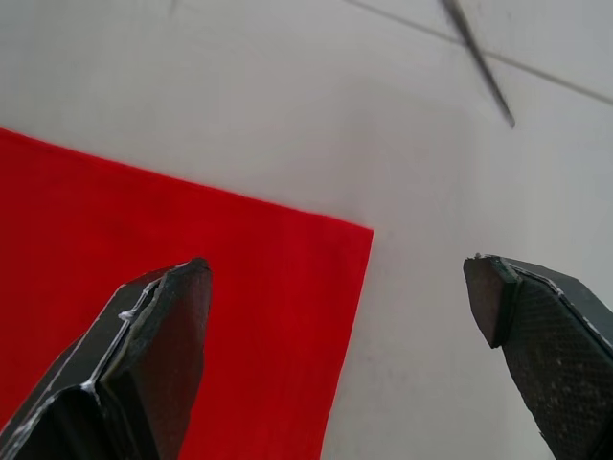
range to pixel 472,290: 9.6 cm
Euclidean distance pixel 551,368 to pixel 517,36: 14.8 cm
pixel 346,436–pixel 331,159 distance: 9.3 cm
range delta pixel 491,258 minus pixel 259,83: -4.5 cm
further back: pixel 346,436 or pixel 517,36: pixel 517,36
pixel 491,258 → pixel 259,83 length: 9.5 cm
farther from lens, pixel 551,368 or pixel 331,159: pixel 331,159
